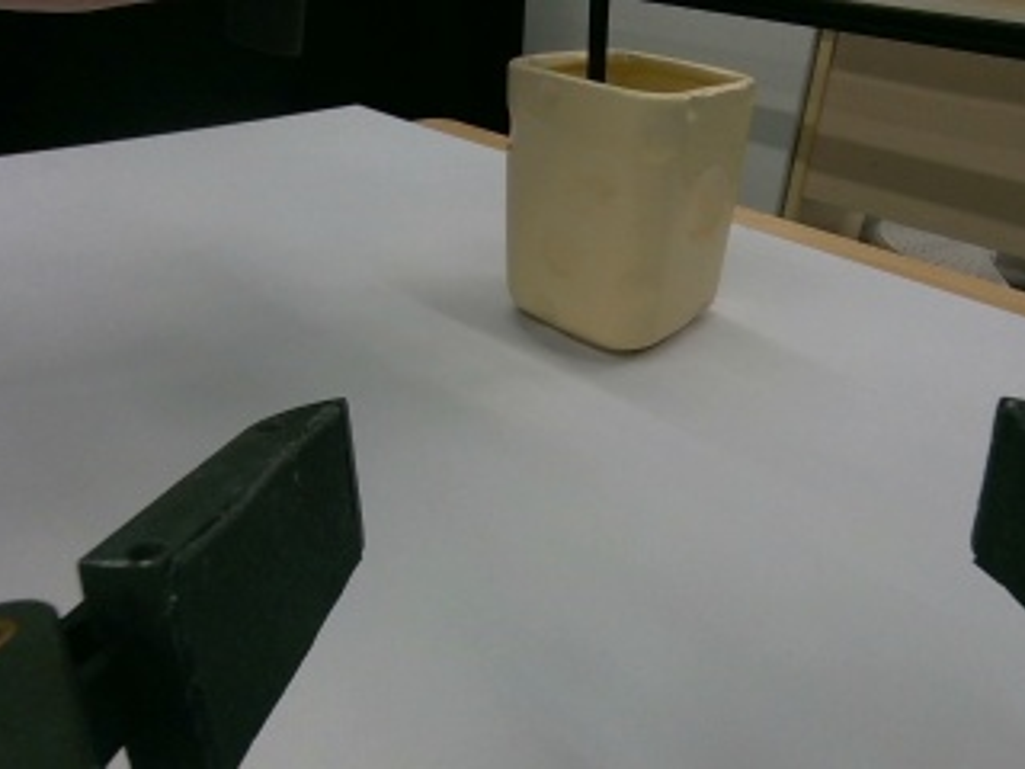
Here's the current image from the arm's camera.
**Does the cup measure less than 20cm from side to side?**
yes

**Camera-to-cup range? Answer in a sentence.**
The photo places the cup at a depth of 25.9cm.

**how long is the thing, the cup
Answer in a sentence.**
The object referred to as the cup is roughly 13.9cm long.

